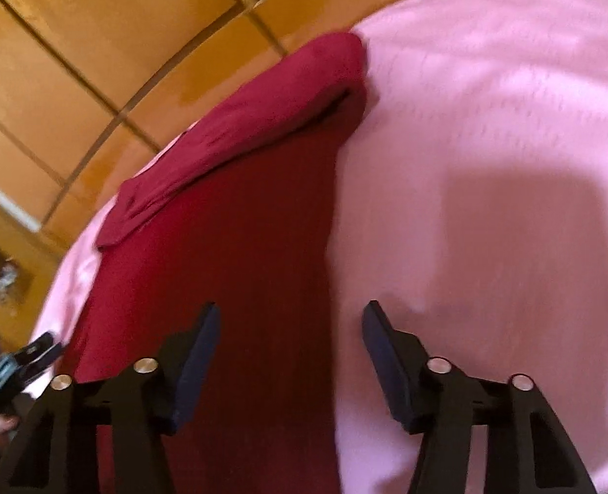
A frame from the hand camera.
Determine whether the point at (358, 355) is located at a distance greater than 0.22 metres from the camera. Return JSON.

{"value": false}

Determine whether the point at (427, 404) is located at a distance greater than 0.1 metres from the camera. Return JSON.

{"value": false}

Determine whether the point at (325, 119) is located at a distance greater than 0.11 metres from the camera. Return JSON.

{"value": true}

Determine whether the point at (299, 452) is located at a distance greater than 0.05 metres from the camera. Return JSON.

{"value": true}

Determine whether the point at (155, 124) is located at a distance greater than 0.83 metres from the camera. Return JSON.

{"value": false}

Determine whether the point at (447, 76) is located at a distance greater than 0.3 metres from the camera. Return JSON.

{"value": false}

